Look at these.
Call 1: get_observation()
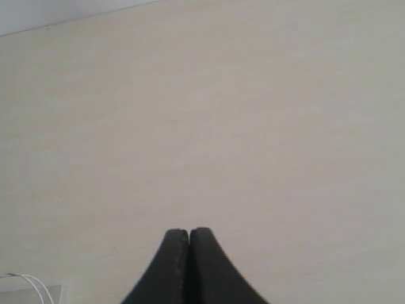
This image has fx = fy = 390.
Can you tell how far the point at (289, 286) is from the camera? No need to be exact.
35cm.
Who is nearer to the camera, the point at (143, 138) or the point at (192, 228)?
The point at (192, 228).
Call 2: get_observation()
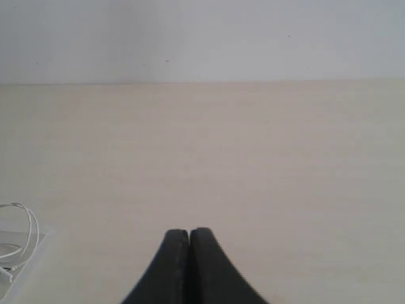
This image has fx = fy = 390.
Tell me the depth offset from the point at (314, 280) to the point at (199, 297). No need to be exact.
-25cm.
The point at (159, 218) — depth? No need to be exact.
41cm.
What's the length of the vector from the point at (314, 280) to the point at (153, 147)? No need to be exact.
28cm.
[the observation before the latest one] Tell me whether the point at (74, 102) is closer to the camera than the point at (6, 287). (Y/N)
N.
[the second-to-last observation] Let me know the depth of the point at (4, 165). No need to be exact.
47cm.
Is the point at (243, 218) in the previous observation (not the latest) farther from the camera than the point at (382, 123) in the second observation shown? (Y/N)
N.
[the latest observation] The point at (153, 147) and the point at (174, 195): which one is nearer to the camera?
The point at (174, 195).
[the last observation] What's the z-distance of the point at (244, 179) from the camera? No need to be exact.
46cm.
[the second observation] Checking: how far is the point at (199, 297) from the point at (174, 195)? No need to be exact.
36cm.
